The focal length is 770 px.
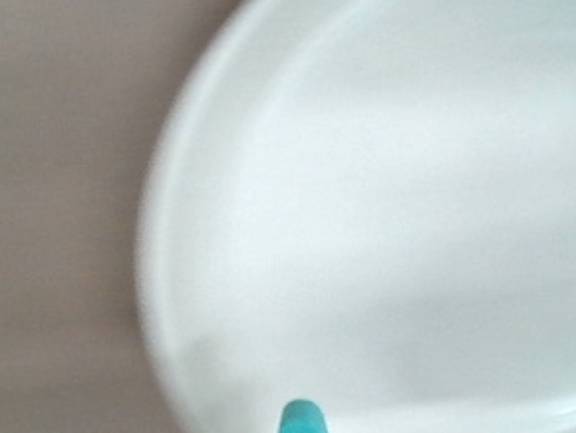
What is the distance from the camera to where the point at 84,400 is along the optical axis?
0.752ft

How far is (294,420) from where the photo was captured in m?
0.15

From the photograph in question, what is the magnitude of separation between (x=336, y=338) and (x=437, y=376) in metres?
0.03

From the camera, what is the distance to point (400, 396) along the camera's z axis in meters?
0.22

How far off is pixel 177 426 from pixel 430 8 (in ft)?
0.46

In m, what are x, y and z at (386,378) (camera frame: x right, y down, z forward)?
(0.029, 0.047, 0.220)

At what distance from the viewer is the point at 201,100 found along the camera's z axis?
6.80 inches

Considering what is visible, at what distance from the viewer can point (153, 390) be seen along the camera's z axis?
22.8 centimetres

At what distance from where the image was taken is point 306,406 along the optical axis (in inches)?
6.05

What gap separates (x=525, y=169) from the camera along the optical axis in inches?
7.73

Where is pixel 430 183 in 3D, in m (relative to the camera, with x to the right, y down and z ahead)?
(0.037, -0.008, 0.198)

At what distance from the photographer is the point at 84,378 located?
0.23 metres

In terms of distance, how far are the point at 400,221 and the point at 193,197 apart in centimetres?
5.5

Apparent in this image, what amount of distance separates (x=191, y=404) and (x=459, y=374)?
77 millimetres

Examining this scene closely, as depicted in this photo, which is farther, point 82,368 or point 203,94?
point 82,368

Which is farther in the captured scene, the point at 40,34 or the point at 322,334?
the point at 322,334

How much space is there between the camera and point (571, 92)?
18.8 cm

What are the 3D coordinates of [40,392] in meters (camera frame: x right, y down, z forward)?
(-0.072, 0.052, 0.228)

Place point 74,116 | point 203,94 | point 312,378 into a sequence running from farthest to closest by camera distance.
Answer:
point 312,378 → point 74,116 → point 203,94

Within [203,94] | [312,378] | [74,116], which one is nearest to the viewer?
[203,94]

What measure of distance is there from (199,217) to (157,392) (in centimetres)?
6.5

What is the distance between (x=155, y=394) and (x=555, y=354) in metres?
0.12

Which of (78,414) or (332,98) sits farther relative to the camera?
(78,414)
